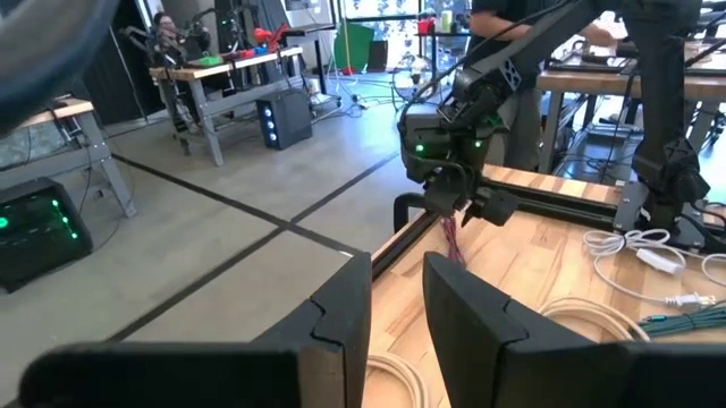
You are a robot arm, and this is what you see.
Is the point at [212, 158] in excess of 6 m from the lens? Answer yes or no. no
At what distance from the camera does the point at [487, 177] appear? Roughly 0.9 m.
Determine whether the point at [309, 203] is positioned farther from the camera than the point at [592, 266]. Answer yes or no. yes
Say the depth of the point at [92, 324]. It's about 1.8 m away.
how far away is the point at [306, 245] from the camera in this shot Its depth is about 2.3 m.
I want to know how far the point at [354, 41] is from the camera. 5.1 m.
